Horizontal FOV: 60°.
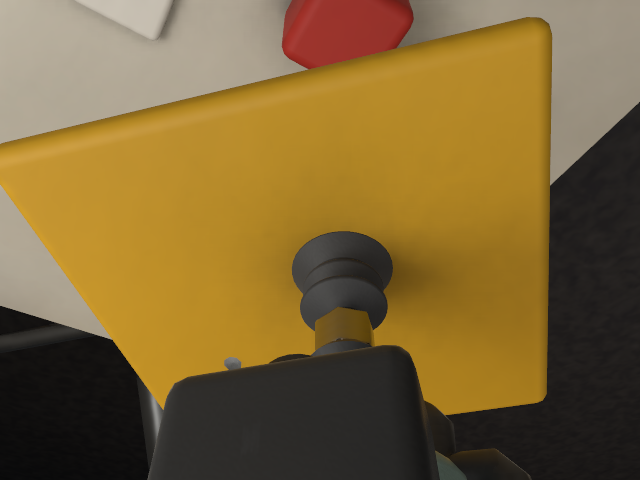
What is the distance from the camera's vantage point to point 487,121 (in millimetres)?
111

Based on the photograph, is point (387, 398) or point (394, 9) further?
point (394, 9)

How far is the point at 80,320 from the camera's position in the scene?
0.575m

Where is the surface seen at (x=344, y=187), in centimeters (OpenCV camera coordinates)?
(0.5, -1.2, 12.1)

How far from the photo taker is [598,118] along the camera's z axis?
1.371ft

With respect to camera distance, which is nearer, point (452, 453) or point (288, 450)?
point (288, 450)

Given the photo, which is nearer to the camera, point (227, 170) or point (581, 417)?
point (227, 170)

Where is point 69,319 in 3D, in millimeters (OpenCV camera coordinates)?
(-261, 83, 574)

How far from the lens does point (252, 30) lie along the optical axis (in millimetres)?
370

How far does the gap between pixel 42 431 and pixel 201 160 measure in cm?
247.0

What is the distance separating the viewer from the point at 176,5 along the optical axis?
0.359 m

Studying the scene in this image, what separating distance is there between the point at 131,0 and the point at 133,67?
52mm

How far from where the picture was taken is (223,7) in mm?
360

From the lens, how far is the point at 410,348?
15.4 centimetres

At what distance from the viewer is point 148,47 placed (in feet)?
1.239

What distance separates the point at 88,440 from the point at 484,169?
2.489 m

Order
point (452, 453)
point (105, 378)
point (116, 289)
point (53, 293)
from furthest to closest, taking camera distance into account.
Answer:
point (105, 378)
point (53, 293)
point (116, 289)
point (452, 453)

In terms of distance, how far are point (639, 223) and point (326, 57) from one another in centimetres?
143.5

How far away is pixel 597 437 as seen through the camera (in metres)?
2.266

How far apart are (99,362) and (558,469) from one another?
2002 mm

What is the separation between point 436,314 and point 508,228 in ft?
0.103

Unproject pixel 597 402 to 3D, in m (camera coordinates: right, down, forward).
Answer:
(1.049, 0.614, 2.083)

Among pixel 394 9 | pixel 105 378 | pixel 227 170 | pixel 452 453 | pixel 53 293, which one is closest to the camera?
pixel 452 453
